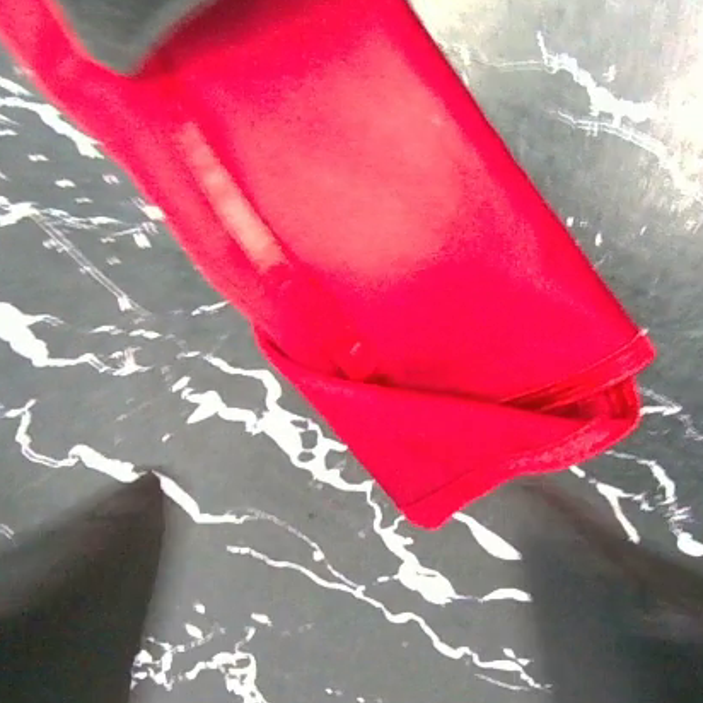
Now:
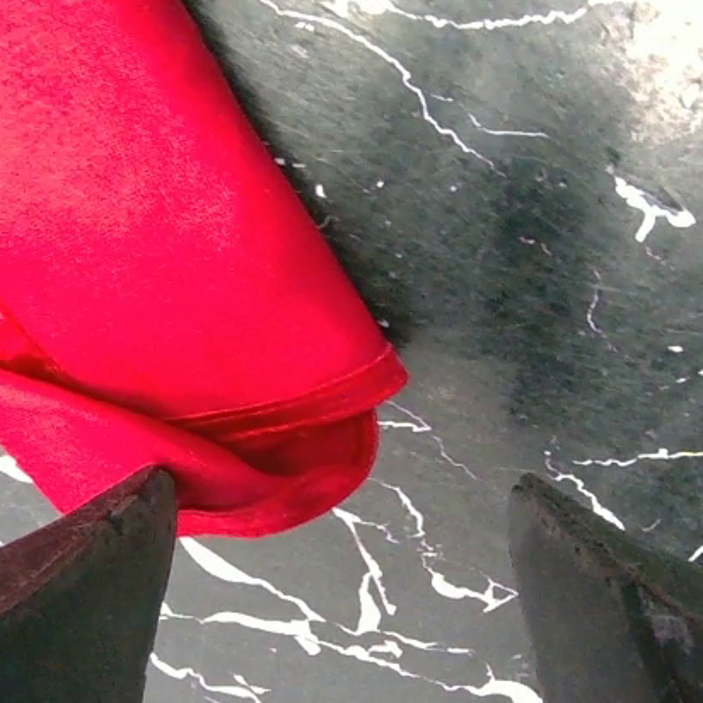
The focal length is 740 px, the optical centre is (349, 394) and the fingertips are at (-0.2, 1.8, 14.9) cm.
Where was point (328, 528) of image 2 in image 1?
[592, 502]
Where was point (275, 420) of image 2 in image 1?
[564, 394]
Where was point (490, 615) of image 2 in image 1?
out of view
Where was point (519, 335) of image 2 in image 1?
out of view
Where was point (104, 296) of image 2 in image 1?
[442, 320]
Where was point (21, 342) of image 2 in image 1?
[373, 363]
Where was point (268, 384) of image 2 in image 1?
[555, 369]
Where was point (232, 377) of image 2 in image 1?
[527, 369]
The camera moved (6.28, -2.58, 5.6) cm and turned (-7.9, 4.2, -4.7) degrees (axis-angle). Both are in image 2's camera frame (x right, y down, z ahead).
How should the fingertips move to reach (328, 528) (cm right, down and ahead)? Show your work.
Match in image 1: (592, 502)
Lens distortion: small
Corrected for the turn = (592, 502) rotated by (7.9, -4.2, 4.7) degrees = (526, 415)
Shift in x = 526 - 328 = 198 px
Pixels from centre = 526 - 349 = 177 px
Depth = (focal length × move right - pixels from centre × move ahead) / shift = (740 × 6.28 - 177 × 5.6) / 198 = (4647.2 - 991.2) / 198 = 3656 / 198 = 18.5 cm
Right of the camera = (x - centre x) × depth / focal length = (328 - 349) × 18.5 / 740 = -0.5 cm
Down from the camera = (y - centre y) × depth / focal length = (528 - 394) × 18.5 / 740 = 3.4 cm
From the fingertips = (right, down, depth) - fingertips = (-0.5, 3.4, 18.5) - (-0.2, 1.8, 14.9) = (-0.3, 1.6, 3.6) cm
Would closing now pinch that exact spot? no
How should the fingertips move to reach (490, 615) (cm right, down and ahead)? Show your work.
Match in image 1: out of view, so can't triangulate
Estimated depth ≈ 18.8 cm
Right of the camera = (x - centre x) × depth / focal length = (490 - 349) × 18.8 / 740 = 3.6 cm
Down from the camera = (y - centre y) × depth / focal length = (615 - 394) × 18.8 / 740 = 5.6 cm
From the fingertips = (right, down, depth) - fingertips = (3.6, 5.6, 18.8) - (-0.2, 1.8, 14.9) = (3.8, 3.8, 3.9) cm
Would closing now pinch that exact spot? no
